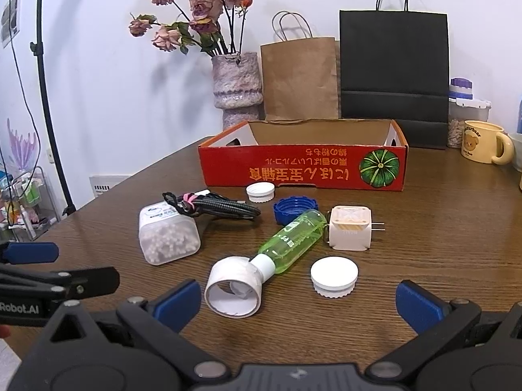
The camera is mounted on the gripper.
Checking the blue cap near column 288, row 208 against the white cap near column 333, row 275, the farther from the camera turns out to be the blue cap.
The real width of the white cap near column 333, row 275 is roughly 3.9 centimeters.
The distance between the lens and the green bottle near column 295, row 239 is 28.2 centimeters.
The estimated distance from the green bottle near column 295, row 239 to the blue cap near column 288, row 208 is 8.4 centimeters.
